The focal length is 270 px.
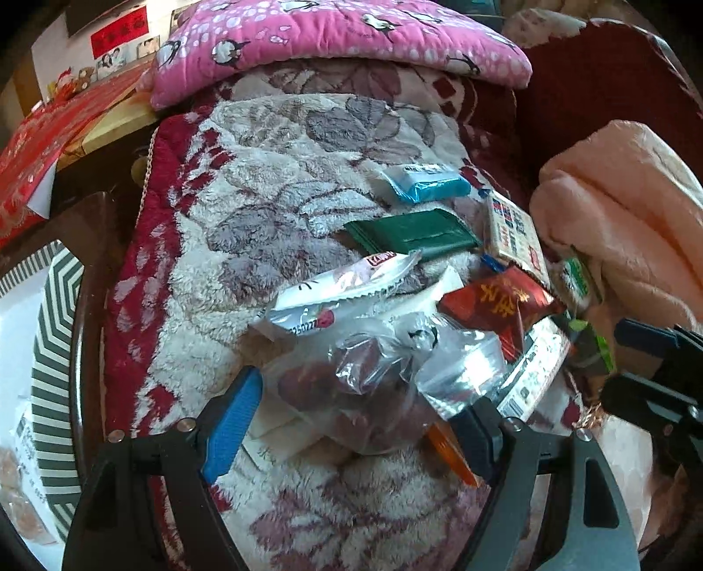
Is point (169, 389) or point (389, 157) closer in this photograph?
point (169, 389)

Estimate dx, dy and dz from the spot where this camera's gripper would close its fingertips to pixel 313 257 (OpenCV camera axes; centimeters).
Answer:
(-2.2, -5.8, 2.9)

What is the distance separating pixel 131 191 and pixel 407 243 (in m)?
0.54

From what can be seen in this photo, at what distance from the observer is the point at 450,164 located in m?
0.28

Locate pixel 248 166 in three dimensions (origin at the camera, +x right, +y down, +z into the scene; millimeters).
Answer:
(-92, -117, 211)

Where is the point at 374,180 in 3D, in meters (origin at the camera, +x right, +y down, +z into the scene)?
(0.021, -0.101, 0.220)

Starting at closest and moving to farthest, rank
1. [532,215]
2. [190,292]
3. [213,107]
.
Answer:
[190,292]
[213,107]
[532,215]

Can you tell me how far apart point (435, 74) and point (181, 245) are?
37.6cm

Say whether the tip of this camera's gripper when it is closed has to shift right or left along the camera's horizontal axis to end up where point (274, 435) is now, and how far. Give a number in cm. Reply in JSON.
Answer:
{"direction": "left", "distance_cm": 3.9}

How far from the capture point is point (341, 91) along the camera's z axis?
271mm

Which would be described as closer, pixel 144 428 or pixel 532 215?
pixel 144 428

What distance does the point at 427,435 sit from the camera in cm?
12.9

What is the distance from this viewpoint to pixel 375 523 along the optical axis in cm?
10.3

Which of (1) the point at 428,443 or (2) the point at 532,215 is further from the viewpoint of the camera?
(2) the point at 532,215

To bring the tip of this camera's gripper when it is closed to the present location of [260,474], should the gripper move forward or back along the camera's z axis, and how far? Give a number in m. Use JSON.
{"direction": "back", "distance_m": 0.018}

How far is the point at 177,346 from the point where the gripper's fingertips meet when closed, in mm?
103

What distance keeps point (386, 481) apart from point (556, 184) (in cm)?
32.1

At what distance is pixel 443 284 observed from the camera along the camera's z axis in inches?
6.14

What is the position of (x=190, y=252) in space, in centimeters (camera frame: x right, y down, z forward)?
(-11.2, -3.1, 16.5)

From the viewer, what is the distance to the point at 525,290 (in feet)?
0.40

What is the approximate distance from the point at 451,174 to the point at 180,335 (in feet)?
0.81

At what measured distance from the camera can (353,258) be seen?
0.16 metres

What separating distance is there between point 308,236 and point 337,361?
104 millimetres

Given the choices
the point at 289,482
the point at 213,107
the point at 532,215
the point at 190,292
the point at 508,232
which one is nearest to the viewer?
the point at 289,482

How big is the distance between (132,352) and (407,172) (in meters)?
0.25

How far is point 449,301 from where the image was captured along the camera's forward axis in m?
0.14

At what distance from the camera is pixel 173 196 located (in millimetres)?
198
